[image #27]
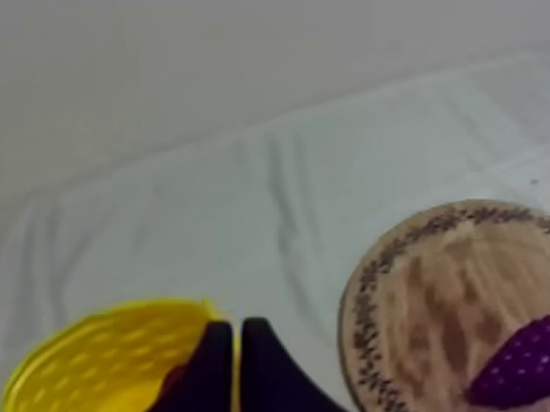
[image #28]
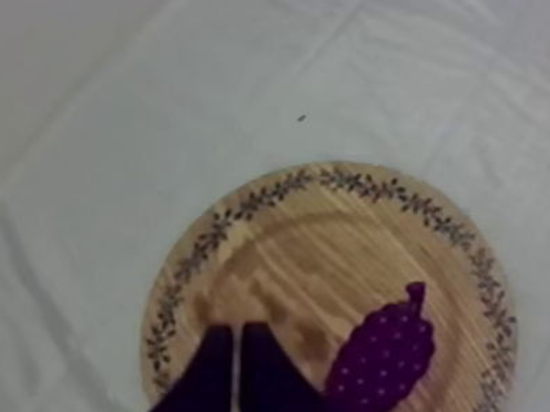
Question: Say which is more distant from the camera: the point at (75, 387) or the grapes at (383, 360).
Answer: the point at (75, 387)

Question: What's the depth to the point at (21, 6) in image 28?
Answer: roughly 52.4 centimetres

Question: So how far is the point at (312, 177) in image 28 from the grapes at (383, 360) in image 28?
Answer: roughly 19.7 centimetres

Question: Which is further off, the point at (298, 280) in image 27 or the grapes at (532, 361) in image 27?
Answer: the point at (298, 280) in image 27

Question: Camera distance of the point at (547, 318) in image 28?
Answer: roughly 42.1 centimetres

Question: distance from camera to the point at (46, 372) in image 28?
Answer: roughly 47.8 centimetres

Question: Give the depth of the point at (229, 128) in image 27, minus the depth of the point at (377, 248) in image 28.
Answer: 23.0 centimetres

